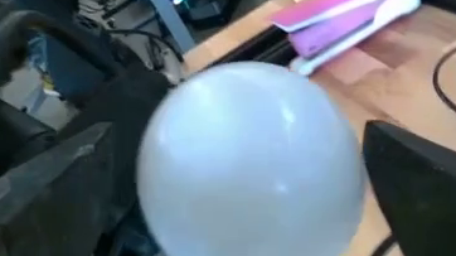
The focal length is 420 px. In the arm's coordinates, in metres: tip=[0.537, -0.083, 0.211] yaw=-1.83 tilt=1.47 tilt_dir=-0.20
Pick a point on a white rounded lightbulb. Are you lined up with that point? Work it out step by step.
White rounded lightbulb: at (253, 170)
Going straight down, the gripper lands: below the picture
Offset right in the picture ≈ 0.003 m
Offset up in the picture ≈ -0.019 m, ignoring height (the point only appears above the landing spot because of the viewpoint)
Picture right, in the arm's axes = (cos(yaw), sin(yaw)) = (cos(-1.83), sin(-1.83)) = (-0.256, -0.967)
Picture up, in the arm's axes = (-sin(yaw), cos(yaw)) = (0.967, -0.256)
Move = offset right * picture right + offset up * picture up = 0.003 * (-0.256, -0.967) + (-0.019) * (0.967, -0.256) = (-0.019, 0.002) m
Target = tip + move = (0.537, -0.083) + (-0.019, 0.002) = (0.518, -0.081) m
Distance to move = sqrt((-0.019)^2 + 0.002^2) = 0.019 m
Lined up (within 0.02 m)? 0.019 < 0.02, so yes
